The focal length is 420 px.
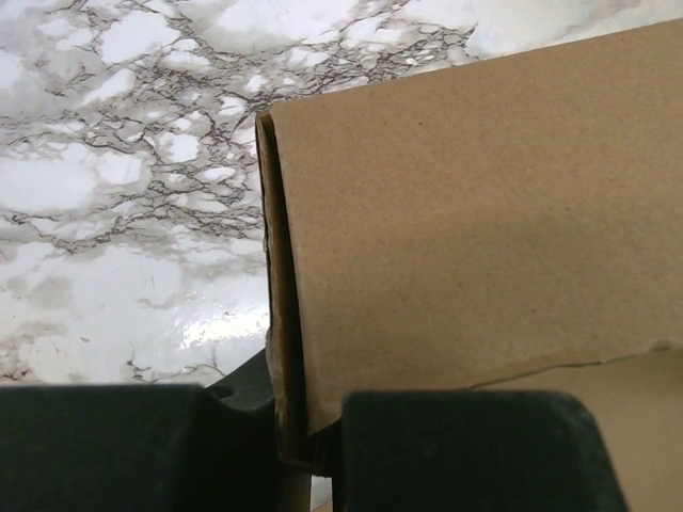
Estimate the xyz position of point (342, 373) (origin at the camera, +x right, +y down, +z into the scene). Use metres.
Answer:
(0.000, 0.018, 0.068)

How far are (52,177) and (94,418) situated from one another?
31.6 cm

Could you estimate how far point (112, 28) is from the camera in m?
0.306

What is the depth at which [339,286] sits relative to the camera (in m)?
0.073

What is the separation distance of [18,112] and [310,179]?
1.050ft

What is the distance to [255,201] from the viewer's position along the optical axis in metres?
0.278

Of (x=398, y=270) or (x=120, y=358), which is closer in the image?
(x=398, y=270)

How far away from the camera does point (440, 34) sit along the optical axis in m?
0.302

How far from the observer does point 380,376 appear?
67 millimetres

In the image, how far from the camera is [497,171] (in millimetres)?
78

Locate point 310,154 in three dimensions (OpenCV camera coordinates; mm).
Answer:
(-7, -22, 85)

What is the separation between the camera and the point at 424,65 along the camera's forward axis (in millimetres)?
298

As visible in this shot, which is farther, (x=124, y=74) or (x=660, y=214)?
(x=124, y=74)

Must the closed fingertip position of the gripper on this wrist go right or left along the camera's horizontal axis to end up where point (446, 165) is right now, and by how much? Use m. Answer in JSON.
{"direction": "right", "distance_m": 0.026}

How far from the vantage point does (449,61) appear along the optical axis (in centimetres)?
29.8

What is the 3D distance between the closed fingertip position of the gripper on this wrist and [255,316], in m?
0.126

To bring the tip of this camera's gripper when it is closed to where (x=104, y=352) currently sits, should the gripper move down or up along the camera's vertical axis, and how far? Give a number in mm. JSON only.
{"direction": "down", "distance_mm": 39}

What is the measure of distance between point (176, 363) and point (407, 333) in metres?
0.227

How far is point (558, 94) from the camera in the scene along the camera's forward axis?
0.084 m

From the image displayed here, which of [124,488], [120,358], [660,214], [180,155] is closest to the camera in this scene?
[124,488]

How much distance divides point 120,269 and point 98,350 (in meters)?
0.052

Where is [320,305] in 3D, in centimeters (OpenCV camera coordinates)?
(-0.4, 0.8, 7.3)

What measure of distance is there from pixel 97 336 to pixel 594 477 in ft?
0.956

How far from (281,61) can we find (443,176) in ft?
0.860

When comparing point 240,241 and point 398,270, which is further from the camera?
point 240,241

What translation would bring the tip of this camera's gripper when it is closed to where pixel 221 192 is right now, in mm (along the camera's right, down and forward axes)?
(-76, -65, 131)

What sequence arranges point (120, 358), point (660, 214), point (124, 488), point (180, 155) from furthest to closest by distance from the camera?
point (180, 155)
point (120, 358)
point (660, 214)
point (124, 488)
